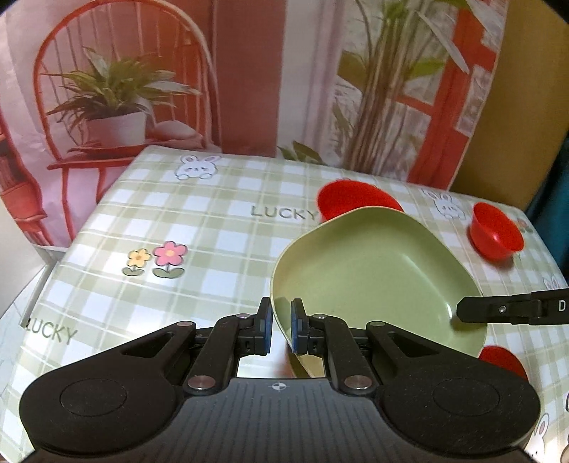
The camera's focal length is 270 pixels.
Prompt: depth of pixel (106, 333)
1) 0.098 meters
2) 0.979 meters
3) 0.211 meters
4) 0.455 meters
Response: 3

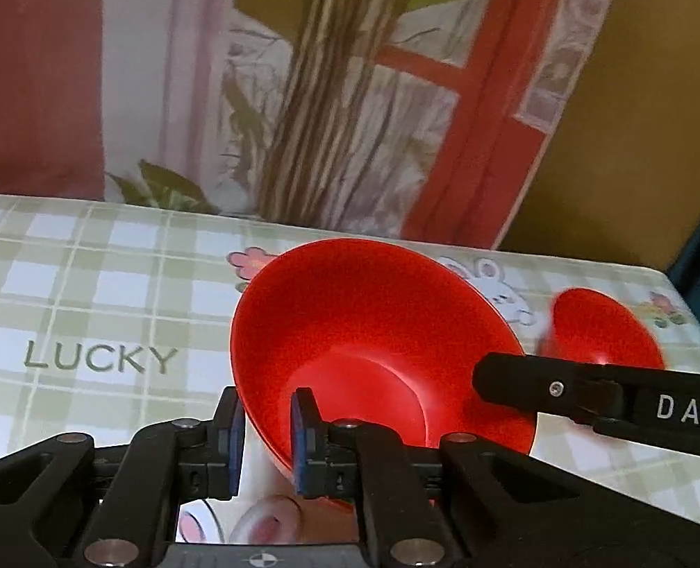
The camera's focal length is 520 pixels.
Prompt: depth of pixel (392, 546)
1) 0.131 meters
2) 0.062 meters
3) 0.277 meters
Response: 2

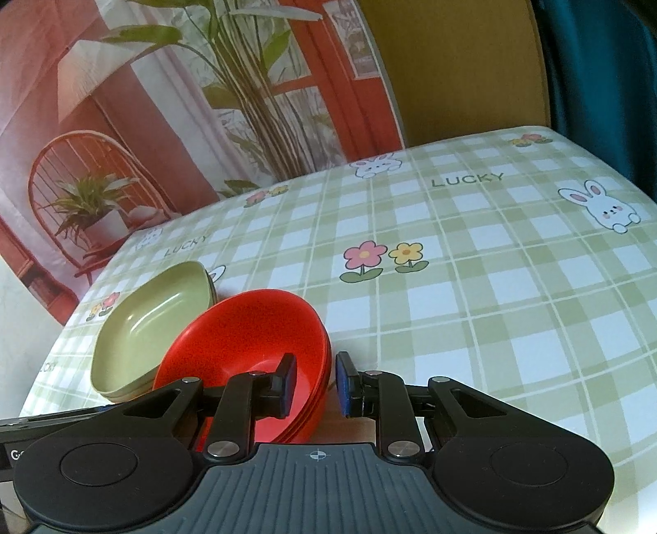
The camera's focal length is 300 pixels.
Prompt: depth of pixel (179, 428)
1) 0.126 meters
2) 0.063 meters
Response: 2

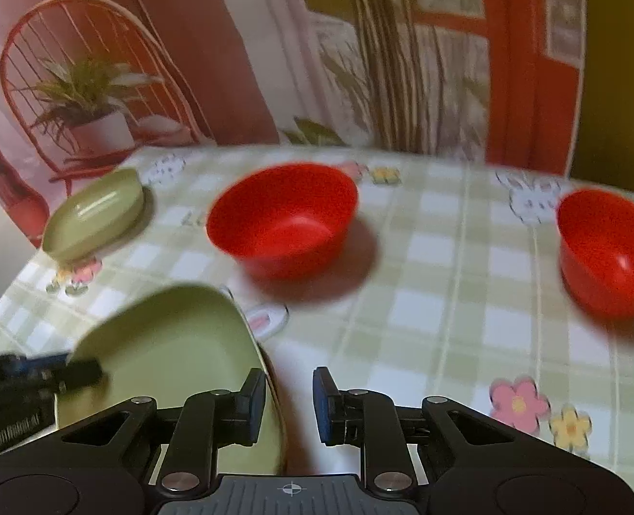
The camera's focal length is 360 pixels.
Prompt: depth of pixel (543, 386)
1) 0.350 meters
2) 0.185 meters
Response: 2

